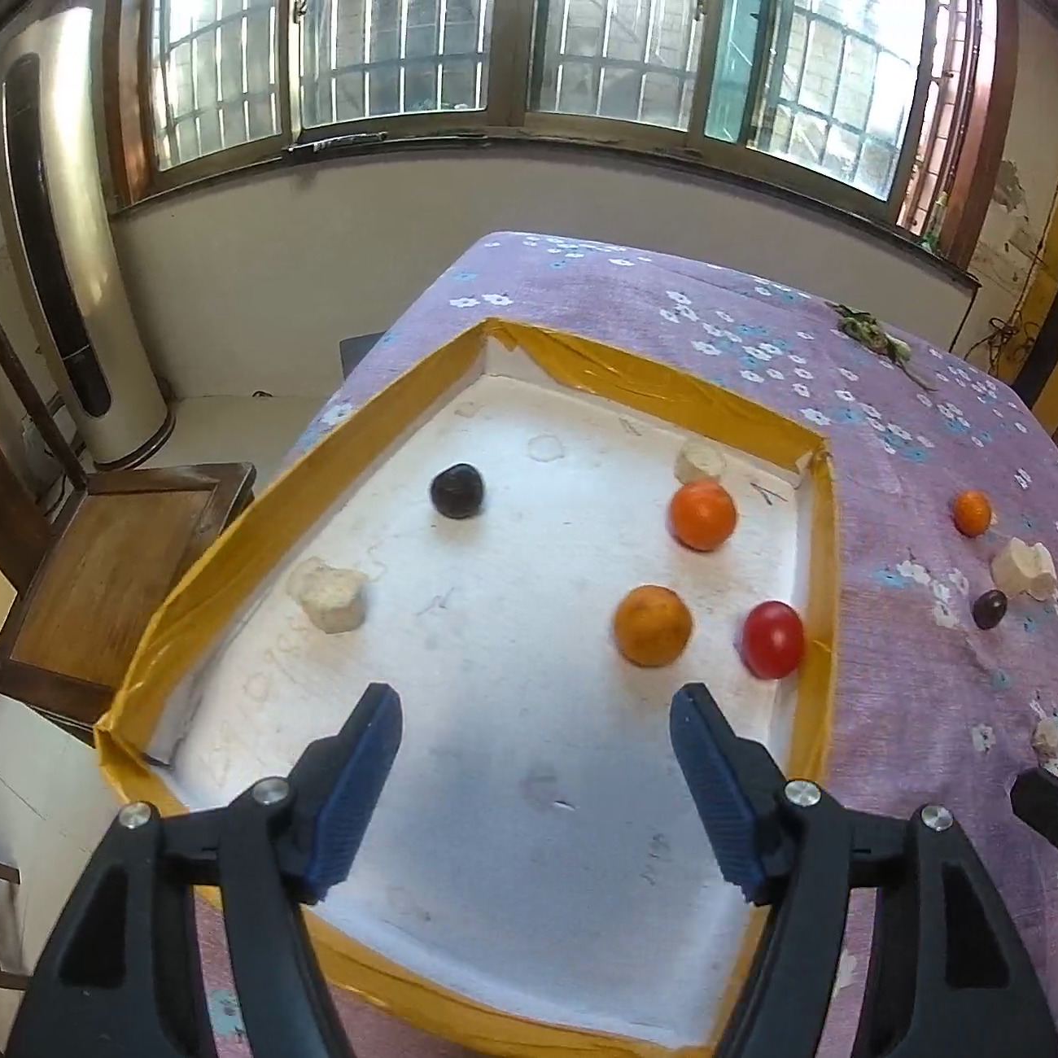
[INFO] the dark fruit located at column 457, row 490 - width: 0.025 m
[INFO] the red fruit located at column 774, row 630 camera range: 0.188 m
